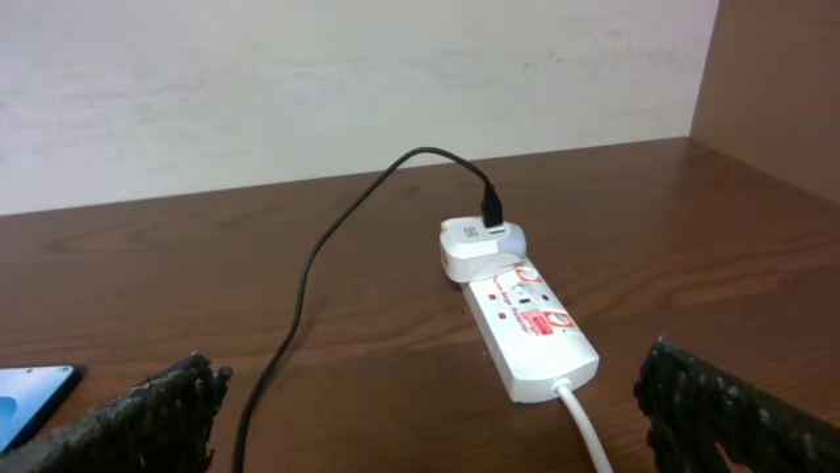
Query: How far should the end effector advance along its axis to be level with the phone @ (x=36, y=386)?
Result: 15.6 cm.
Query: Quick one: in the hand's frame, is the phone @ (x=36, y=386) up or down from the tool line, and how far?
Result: 15.4 cm down.
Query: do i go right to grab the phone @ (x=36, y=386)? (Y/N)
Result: N.
